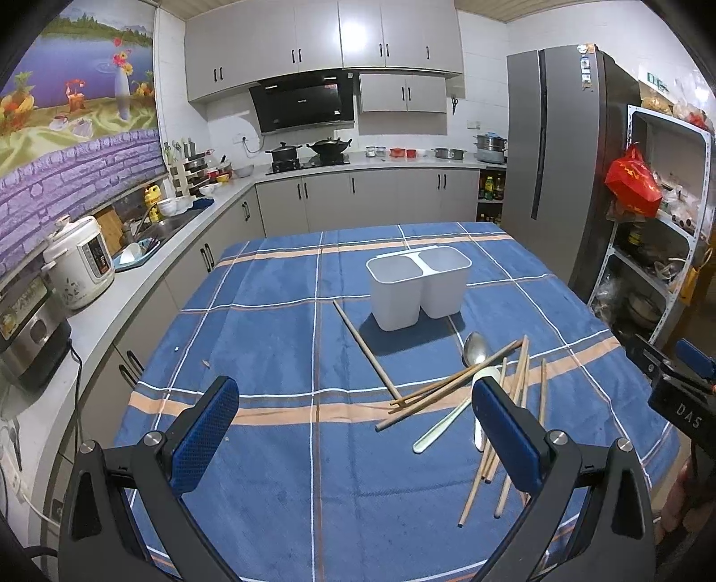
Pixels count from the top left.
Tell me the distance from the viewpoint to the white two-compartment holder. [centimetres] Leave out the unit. 37.1
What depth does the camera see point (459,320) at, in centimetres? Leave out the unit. 42.5
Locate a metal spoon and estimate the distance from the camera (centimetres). (477,349), 35.0 centimeters
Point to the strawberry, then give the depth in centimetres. Not visible
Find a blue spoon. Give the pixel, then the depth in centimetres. No blue spoon in view
